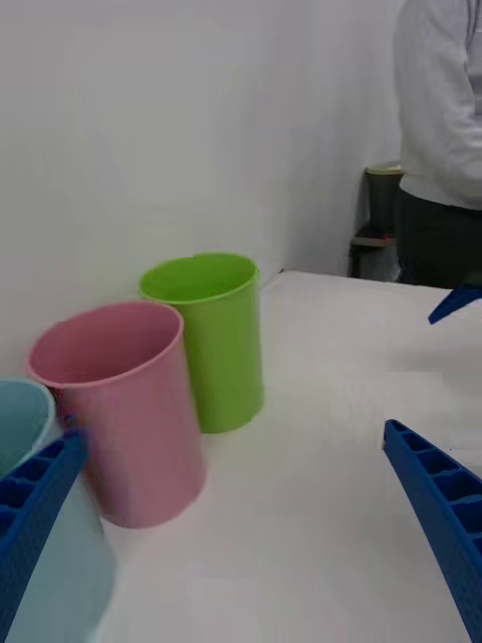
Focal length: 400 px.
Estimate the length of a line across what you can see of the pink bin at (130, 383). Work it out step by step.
Actual size ≈ 26.1 cm
Edges: (100, 308), (133, 527)
Apparent size = √((133 − 100)² + (527 − 308)²) = 221 px
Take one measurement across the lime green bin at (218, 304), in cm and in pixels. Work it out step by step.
Actual size ≈ 25.4 cm
Edges: (188, 257), (257, 411)
Apparent size = √((257 − 188)² + (411 − 257)²) = 169 px
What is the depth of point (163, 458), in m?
0.418
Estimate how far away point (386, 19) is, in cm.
134.1
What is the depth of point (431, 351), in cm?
66.8
